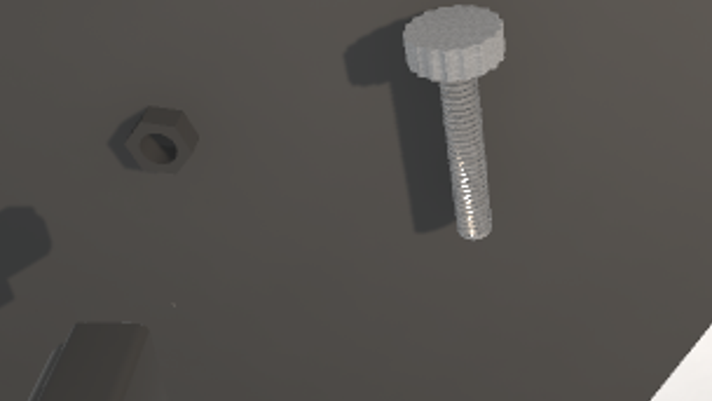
The scene depth at the spot at pixel x=211, y=116 is 356 mm.
The nut seen at x=153, y=148 lies at a distance from the bolt seen at x=460, y=55 of about 154 mm.
In camera coordinates, the nut seen at x=153, y=148 has a depth of 363 mm.
The camera sees the bolt seen at x=460, y=55 at a depth of 285 mm.
The spot at pixel x=172, y=212 and the spot at pixel x=659, y=256 are 242 mm apart.
